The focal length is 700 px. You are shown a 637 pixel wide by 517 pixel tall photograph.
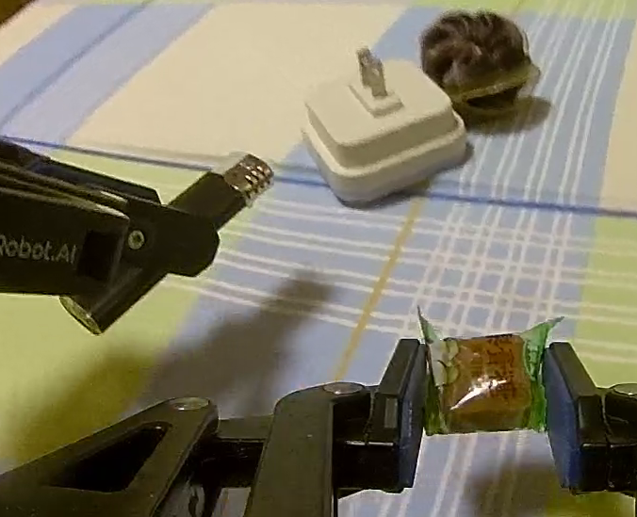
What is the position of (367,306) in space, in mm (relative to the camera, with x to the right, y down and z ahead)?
(17, 17, 258)

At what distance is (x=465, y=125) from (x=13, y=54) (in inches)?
14.46

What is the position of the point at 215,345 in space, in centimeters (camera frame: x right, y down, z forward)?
(-3.9, 3.2, 25.9)

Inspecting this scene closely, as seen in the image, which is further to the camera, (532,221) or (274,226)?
(274,226)

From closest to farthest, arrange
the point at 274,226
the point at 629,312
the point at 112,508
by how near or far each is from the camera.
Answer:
the point at 112,508 → the point at 629,312 → the point at 274,226

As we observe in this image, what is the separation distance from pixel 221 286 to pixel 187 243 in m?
0.071

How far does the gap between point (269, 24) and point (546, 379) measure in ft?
1.210

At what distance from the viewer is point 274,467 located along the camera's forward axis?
0.258 ft

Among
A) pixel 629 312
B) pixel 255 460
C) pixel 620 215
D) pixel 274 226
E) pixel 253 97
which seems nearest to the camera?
pixel 255 460

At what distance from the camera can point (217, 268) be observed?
28.8 centimetres

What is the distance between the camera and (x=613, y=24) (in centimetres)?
36.8

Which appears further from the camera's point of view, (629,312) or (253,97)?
(253,97)

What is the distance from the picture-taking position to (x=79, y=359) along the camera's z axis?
0.871 ft

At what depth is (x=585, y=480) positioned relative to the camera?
0.301 feet

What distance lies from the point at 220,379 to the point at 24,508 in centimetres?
17.9

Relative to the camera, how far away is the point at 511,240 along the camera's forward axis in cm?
26.6

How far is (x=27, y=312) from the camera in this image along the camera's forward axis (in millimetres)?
291

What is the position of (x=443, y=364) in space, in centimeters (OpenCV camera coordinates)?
(2.4, 2.1, 13.7)

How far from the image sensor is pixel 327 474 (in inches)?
3.03

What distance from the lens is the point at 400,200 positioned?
29.6 centimetres

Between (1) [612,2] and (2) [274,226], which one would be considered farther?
(1) [612,2]

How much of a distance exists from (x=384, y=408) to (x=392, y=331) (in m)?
0.147

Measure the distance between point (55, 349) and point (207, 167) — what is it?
0.119 metres
